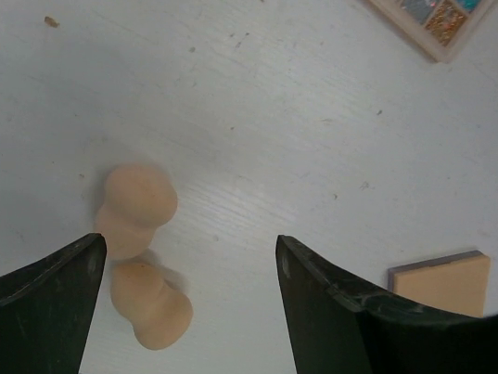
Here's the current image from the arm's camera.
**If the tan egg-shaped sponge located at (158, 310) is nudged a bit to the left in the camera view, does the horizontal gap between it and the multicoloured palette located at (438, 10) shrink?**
no

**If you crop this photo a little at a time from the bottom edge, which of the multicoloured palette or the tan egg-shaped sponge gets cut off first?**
the tan egg-shaped sponge

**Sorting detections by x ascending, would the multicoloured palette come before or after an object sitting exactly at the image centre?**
after

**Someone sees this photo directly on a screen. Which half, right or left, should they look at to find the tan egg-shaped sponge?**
left

